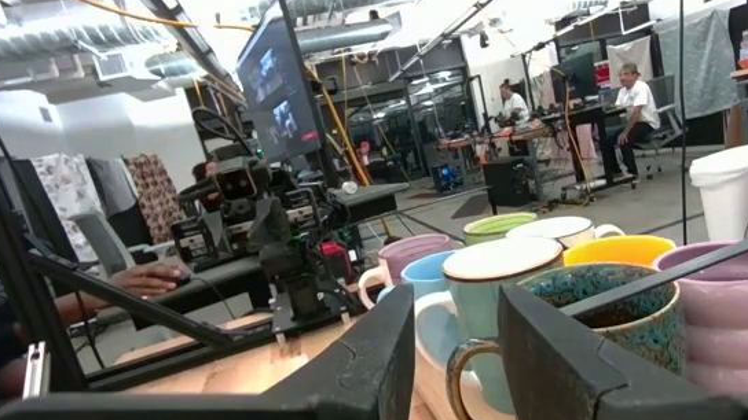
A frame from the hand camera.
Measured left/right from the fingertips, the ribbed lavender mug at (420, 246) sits one centimetre left.
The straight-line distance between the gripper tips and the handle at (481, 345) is sixteen centimetres.
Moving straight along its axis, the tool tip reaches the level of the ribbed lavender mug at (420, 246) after forty centimetres.
